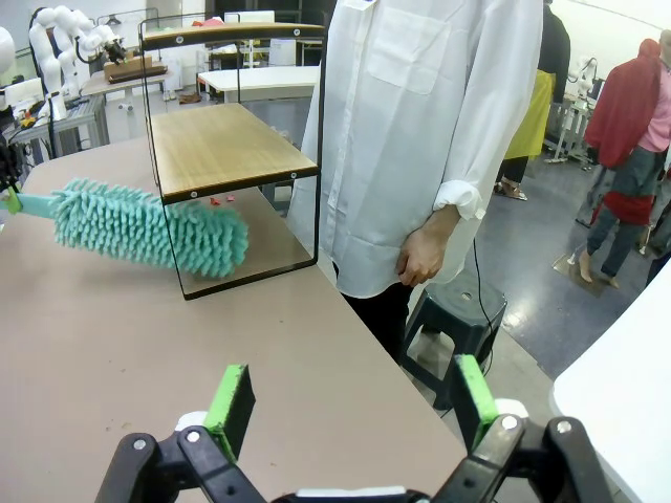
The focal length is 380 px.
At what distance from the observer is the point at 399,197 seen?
0.677 meters

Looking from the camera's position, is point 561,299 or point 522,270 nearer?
point 561,299

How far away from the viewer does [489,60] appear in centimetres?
49.7

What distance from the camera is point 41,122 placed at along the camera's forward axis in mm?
1685

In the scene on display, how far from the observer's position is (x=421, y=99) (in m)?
0.566

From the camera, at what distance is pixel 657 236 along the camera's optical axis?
96.61 inches

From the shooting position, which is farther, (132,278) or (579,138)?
(579,138)

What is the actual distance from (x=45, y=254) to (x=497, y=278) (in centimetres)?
209.2

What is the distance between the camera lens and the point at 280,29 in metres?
0.354

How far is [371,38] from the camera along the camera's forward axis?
55.8cm

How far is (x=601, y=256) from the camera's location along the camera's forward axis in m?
2.328

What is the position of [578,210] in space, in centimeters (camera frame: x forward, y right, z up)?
(292.5, 220.7, 48.6)

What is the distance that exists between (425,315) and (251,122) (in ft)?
3.071

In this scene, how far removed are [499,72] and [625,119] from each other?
5.414ft

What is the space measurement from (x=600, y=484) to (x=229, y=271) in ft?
1.657

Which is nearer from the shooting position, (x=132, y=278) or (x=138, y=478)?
(x=138, y=478)

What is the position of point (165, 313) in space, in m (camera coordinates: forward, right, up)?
(0.477, -0.233, -0.069)
